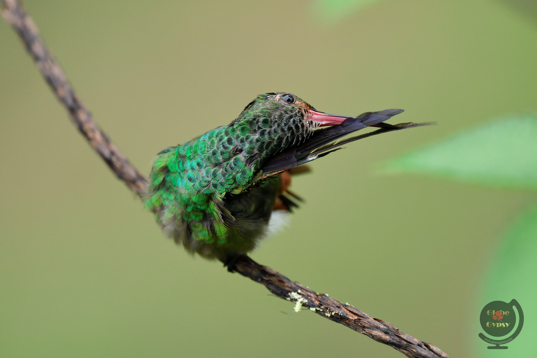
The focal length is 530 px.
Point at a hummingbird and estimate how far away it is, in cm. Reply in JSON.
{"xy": [247, 171], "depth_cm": 13.4}
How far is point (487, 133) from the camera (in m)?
0.092
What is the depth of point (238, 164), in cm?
13.5
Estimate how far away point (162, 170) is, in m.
0.157
